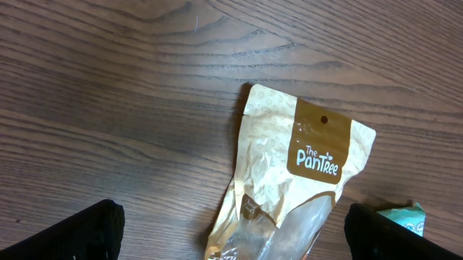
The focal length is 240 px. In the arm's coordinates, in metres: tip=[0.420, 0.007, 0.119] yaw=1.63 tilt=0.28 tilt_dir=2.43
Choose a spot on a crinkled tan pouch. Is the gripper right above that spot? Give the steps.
Crinkled tan pouch: pixel (275, 173)
Where the gripper would land: (204, 133)
Gap right in the image: about 0.055 m
Gap up in the image: about -0.026 m
Image right, in the arm's axes = (cos(yaw), sin(yaw)) = (cos(1.63), sin(1.63)) = (-0.059, 0.998)
Image up, in the arm's axes = (-sin(yaw), cos(yaw)) = (-0.998, -0.059)
Move = gap right * image right + gap up * image up = 0.055 * (-0.059, 0.998) + (-0.026) * (-0.998, -0.059) = (0.023, 0.056) m
Goal = tip + move = (0.420, 0.007) + (0.023, 0.056) = (0.443, 0.063) m
Length of the move = sqrt(0.023^2 + 0.056^2) = 0.061 m
Lined up (within 0.02 m)? 0.061 >= 0.02, so no
